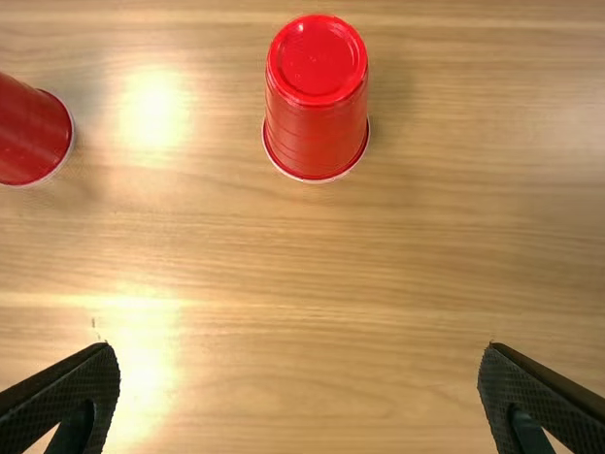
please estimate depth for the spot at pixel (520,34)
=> Approximately 14 in
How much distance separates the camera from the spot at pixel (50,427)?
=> Approximately 3 in
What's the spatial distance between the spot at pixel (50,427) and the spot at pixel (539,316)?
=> Approximately 14 in
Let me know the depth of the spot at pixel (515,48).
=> Approximately 14 in
